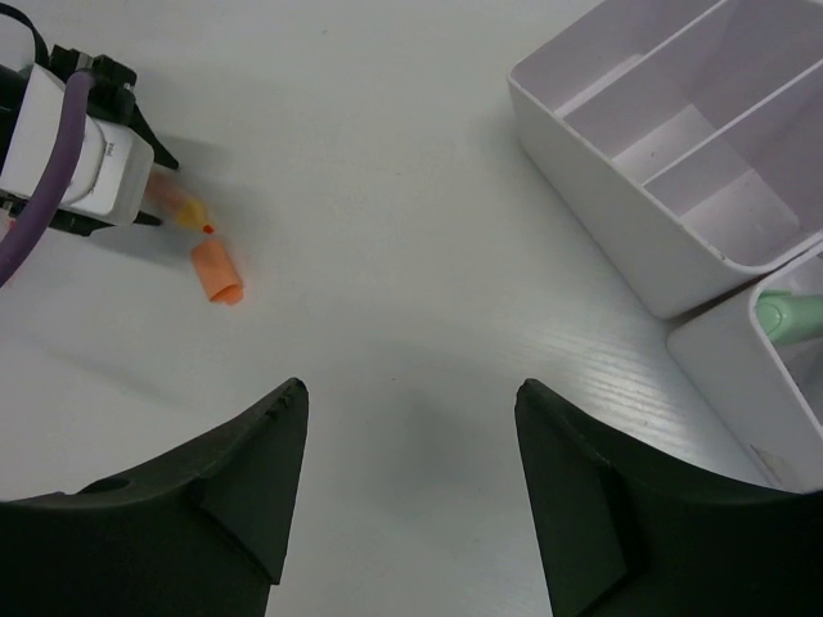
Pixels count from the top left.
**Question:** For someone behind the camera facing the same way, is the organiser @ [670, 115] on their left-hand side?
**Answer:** no

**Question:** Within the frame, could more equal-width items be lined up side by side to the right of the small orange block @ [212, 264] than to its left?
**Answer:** yes

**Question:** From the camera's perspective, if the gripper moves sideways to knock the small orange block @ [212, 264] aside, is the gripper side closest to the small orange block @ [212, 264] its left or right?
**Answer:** left

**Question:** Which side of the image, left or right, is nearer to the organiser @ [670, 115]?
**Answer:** right

